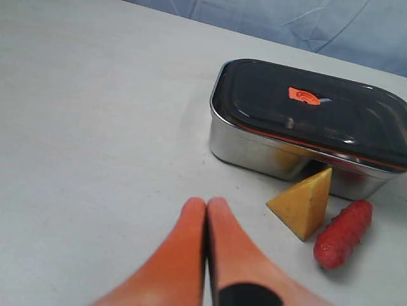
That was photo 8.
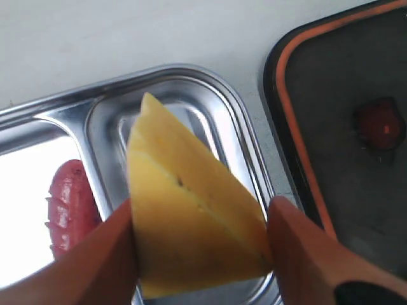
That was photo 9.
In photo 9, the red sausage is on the left.
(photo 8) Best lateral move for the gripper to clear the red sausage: left.
